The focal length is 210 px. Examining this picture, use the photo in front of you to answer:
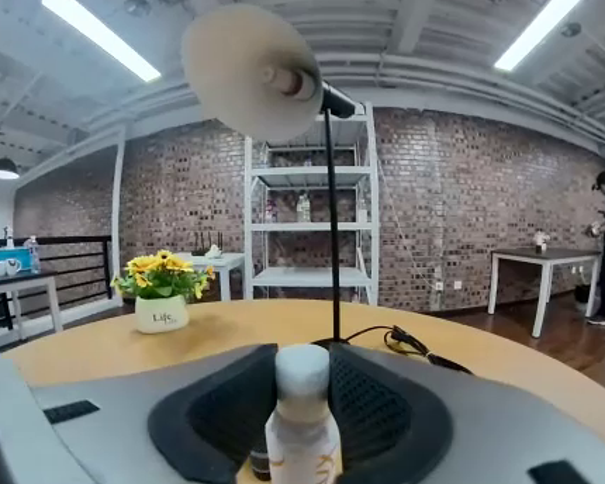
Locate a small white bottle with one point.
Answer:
[303,457]

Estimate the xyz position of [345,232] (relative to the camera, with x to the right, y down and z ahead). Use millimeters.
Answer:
(448, -96, 2188)

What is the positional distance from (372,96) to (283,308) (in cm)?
255.3

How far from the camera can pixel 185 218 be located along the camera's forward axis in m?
2.38

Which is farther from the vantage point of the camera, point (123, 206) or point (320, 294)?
point (123, 206)

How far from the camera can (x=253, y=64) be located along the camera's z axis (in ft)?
0.57

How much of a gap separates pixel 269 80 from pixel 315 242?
204.5 cm

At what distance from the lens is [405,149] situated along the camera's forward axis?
2.11 metres

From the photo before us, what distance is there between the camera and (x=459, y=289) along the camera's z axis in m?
2.07

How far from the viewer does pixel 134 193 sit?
2.45 metres

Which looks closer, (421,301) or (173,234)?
(421,301)

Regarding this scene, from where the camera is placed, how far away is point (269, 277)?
1.73 meters

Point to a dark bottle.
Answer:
[258,460]

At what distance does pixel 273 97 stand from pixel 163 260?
40.9cm

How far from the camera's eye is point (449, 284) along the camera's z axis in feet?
6.85

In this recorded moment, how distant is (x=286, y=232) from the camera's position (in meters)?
2.25

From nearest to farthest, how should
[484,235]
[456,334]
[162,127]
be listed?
[456,334] < [484,235] < [162,127]

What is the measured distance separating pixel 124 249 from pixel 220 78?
3384 mm

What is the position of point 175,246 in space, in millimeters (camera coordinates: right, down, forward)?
(-1583, 66, 2411)
